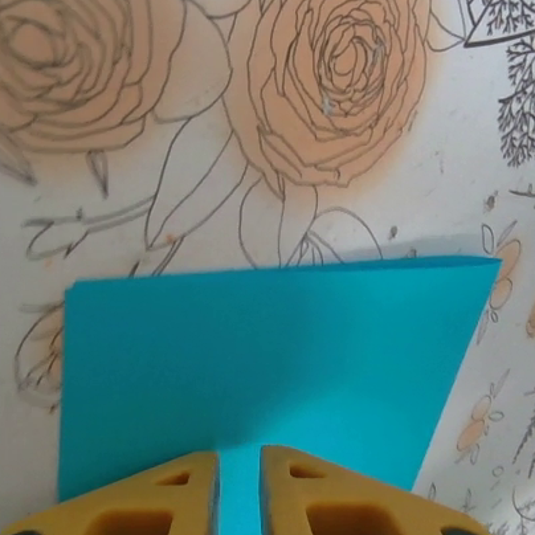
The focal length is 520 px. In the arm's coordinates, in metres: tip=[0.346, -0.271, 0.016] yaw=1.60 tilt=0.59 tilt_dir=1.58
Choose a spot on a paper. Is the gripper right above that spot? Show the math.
Paper: at (330, 362)
Where the gripper would land: (225, 458)
Offset right in the picture ~ 0.023 m
Offset up in the picture ~ 0.012 m
Picture right, in the arm's axes = (cos(yaw), sin(yaw)) = (cos(1.60), sin(1.60)) = (-0.029, 1.000)
Picture up, in the arm's axes = (-sin(yaw), cos(yaw)) = (-1.000, -0.029)
Move = offset right * picture right + offset up * picture up = 0.023 * (-0.029, 1.000) + 0.012 * (-1.000, -0.029) = (-0.013, 0.023) m
Goal = tip + move = (0.346, -0.271) + (-0.013, 0.023) = (0.333, -0.248) m
Distance to move = sqrt((-0.013)**2 + 0.023**2) = 0.026 m
Lined up (within 0.02 m)? 0.026 >= 0.02, so no
